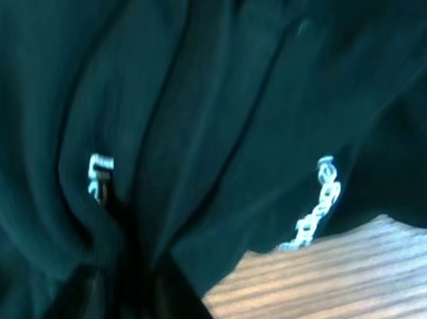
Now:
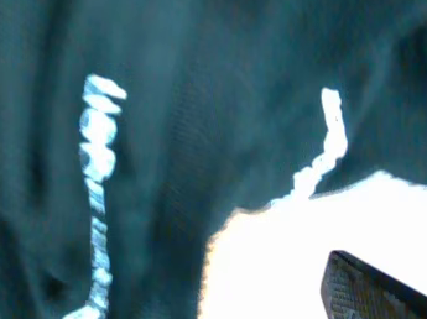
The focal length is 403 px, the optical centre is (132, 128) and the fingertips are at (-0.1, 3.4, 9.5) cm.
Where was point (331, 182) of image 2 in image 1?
[331, 226]
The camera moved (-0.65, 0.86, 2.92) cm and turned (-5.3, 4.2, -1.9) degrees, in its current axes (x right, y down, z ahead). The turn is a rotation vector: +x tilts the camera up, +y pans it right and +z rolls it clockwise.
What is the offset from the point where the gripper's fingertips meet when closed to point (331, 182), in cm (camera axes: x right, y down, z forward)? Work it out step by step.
Same point in image 1: (331, 226)
Lens distortion: small
With the camera's turn undone = (331, 226) rotated by (5.3, -4.2, 1.9) degrees = (290, 191)
Disparity in x = 290 - 331 = -41 px
Pixels from centre = 290 - 132 = 158 px
Depth = (focal length * move right - pixels from centre * move ahead) / disparity = (403 * (-0.65) - 158 * 2.92) / (-41) = (-261.95 - 461.36) / (-41) = -723.31 / (-41) = 17.6 cm
Right of the camera = (x - centre x) * depth / focal length = (331 - 132) * 17.6 / 403 = 8.7 cm
Down from the camera = (y - centre y) * depth / focal length = (182 - 128) * 17.6 / 403 = 2.4 cm
From the fingertips = (right, down, depth) - fingertips = (8.7, 2.4, 17.6) - (-0.1, 3.4, 9.5) = (8.8, -1.0, 8.1) cm
Would the fingertips close on that exact spot? no
